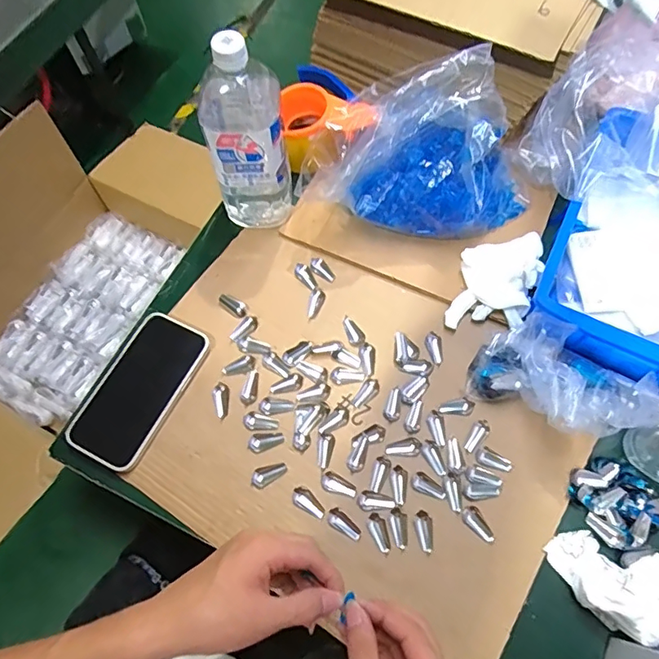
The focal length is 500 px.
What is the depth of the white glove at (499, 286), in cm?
58.1
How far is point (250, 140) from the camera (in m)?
0.51
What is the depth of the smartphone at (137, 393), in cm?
54.7
